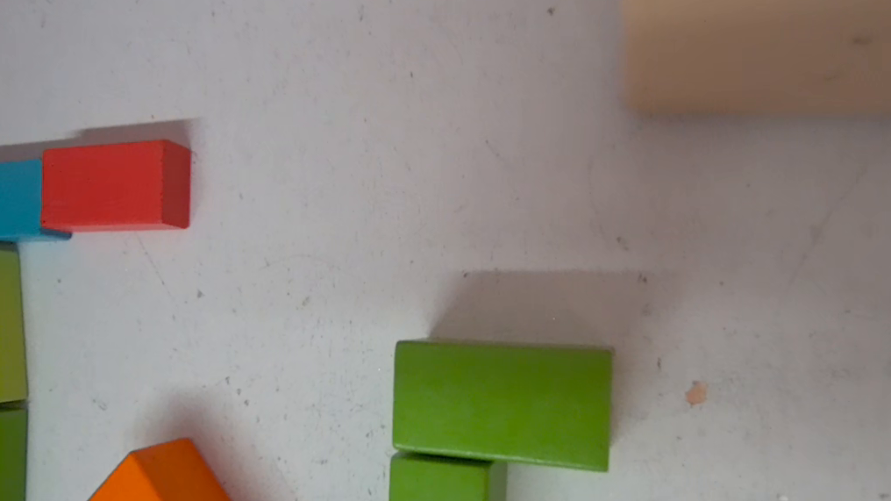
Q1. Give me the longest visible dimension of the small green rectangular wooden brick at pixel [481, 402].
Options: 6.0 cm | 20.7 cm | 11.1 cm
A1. 6.0 cm

